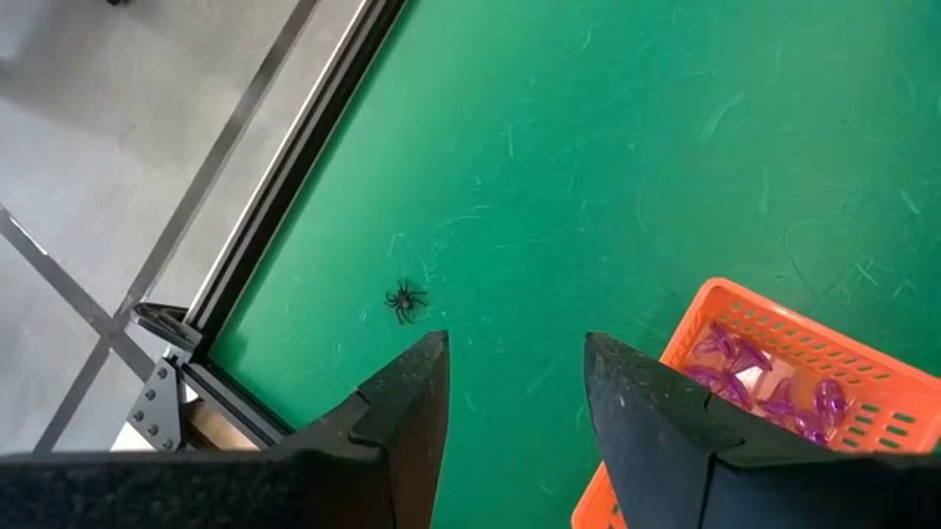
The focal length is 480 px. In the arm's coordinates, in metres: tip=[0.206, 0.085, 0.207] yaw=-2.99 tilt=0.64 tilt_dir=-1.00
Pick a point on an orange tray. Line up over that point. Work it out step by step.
Orange tray: pixel (796, 353)
Spot straight below the gripper: (587, 368)
Gap right in the picture ≈ 0.115 m
Gap up in the picture ≈ 0.006 m
Picture right, in the arm's axes = (cos(yaw), sin(yaw)) = (cos(-2.99), sin(-2.99)) = (-0.989, -0.151)
Picture up, in the arm's axes = (-sin(yaw), cos(yaw)) = (0.151, -0.989)
Move = gap right × picture right + gap up × picture up = 0.115 × (-0.989, -0.151) + 0.006 × (0.151, -0.989) = (-0.113, -0.023) m
New position = tip + move = (0.206, 0.085) + (-0.113, -0.023) = (0.093, 0.062) m
Length of the move = √((-0.113)² + (-0.023)²) = 0.115 m
Already lined up (within 0.02 m)? 0.115 ≥ 0.02, so no
